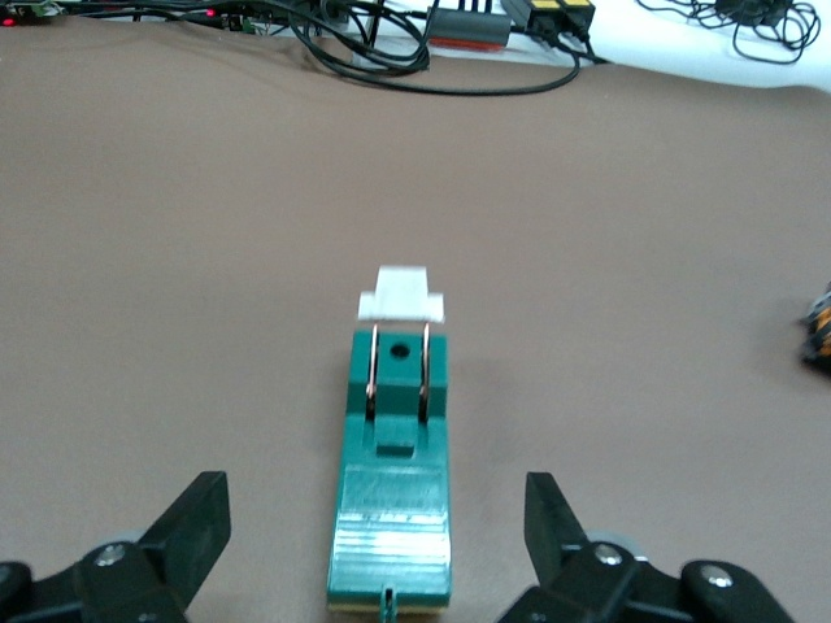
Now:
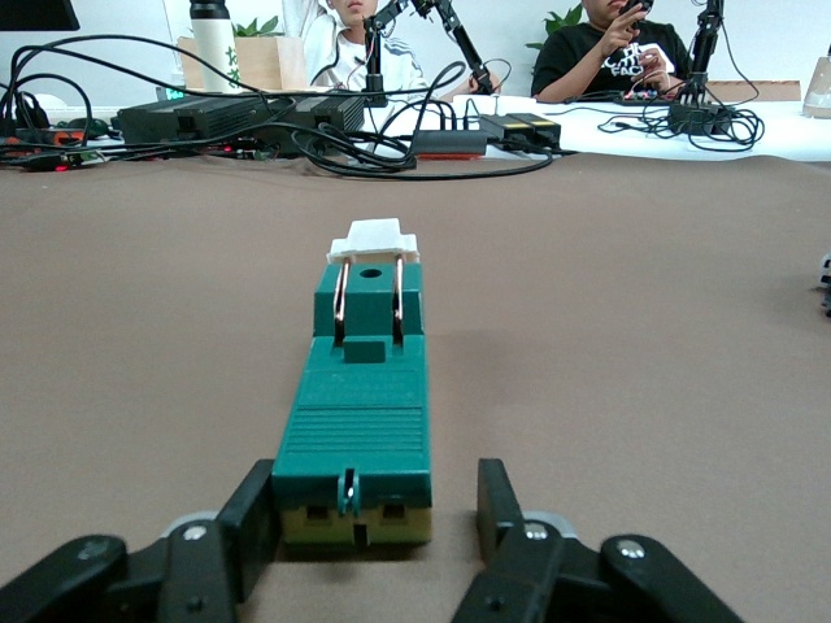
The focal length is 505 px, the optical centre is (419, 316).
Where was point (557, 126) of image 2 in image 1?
[591, 8]
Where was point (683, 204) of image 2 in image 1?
[705, 167]
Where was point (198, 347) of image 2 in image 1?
[223, 364]
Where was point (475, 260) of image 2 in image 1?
[488, 247]
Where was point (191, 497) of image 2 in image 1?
[246, 557]
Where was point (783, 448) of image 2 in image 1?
[723, 527]
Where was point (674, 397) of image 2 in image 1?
[648, 462]
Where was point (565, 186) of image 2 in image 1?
[588, 121]
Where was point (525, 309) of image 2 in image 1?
[531, 331]
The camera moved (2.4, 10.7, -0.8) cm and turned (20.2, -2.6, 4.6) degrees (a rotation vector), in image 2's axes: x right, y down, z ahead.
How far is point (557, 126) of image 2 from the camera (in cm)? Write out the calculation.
In image 1: (591, 8)
Lens distortion: small
Without the rotation = (591, 8) rotated by (-20.2, 2.6, -4.6) degrees = (576, 202)
Parallax in y = 202 - 126 = 76 px
Pixels from centre = 202 - 316 = -114 px
Depth = (focal length × move down - pixels from centre × move ahead) / parallax = (505 × 10.7 - (-114) × (-0.8)) / 76 = (5403.5 - 91.2) / 76 = 5312.3 / 76 = 69.9 cm
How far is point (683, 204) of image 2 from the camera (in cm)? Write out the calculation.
In image 1: (705, 167)
Lens distortion: small
Without the rotation = (705, 167) rotated by (-20.2, 2.6, -4.6) degrees = (716, 325)
Parallax in y = 325 - 204 = 121 px
Pixels from centre = 325 - 316 = 9 px
Depth = (focal length × move down - pixels from centre × move ahead) / parallax = (505 × 10.7 - 9 × (-0.8)) / 121 = (5403.5 - (-7.2)) / 121 = 5410.7 / 121 = 44.7 cm
